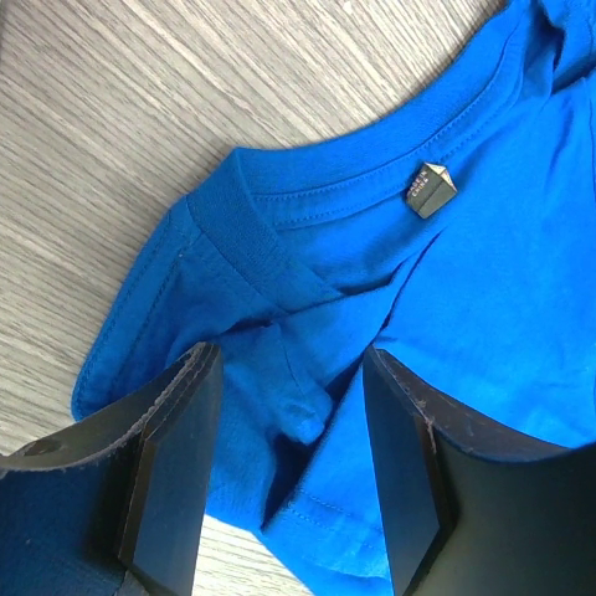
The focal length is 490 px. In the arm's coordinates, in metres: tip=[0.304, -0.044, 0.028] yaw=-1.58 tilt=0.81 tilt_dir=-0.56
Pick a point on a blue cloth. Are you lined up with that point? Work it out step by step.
Blue cloth: pixel (522, 298)
Spot straight below the gripper: (278, 353)
Offset right in the image ≈ 0.117 m
Offset up in the image ≈ 0.006 m
Image right, in the arm's axes = (cos(yaw), sin(yaw)) = (cos(-1.58), sin(-1.58)) = (-0.009, -1.000)
Image up, in the arm's axes = (-sin(yaw), cos(yaw)) = (1.000, -0.009)
Move = offset right · image right + offset up · image up = 0.117 · (-0.009, -1.000) + 0.006 · (1.000, -0.009) = (0.005, -0.117) m
Goal = tip + move = (0.304, -0.044) + (0.005, -0.117) = (0.309, -0.161) m
Distance to move = √(0.005² + (-0.117)²) = 0.117 m
Lined up (within 0.02 m)? 0.117 ≥ 0.02, so no
